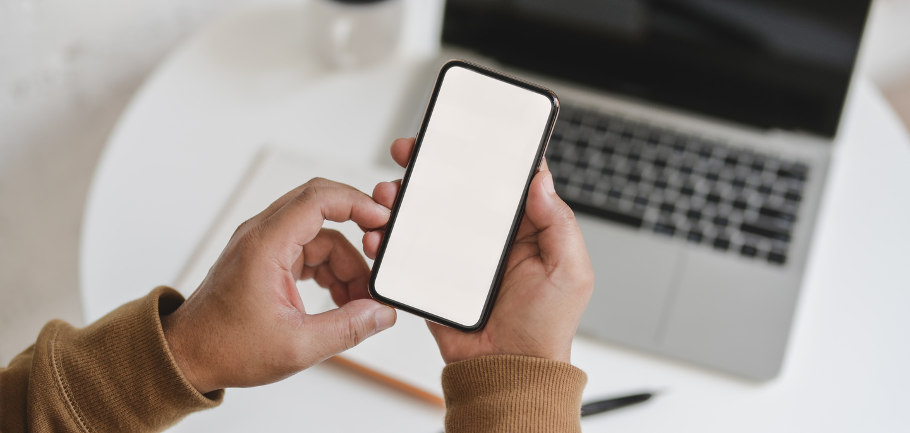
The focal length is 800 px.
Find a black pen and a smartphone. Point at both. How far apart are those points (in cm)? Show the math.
Black pen: at (614, 403), depth ≈ 55.2 cm
Smartphone: at (462, 195), depth ≈ 43.3 cm
Gap in the image plane ≈ 17.6 cm
Depth gap = 55.2 − 43.3 = 11.9 cm
Total distance = √(gap in the image plane² + depth gap²) = √(17.6² + 11.9²) = 21.2 cm
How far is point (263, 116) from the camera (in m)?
0.655
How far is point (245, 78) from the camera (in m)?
0.673
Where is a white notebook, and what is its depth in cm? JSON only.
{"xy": [378, 351], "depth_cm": 54.7}
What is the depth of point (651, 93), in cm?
65.6
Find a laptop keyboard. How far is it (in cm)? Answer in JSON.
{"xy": [676, 184], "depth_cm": 61.5}
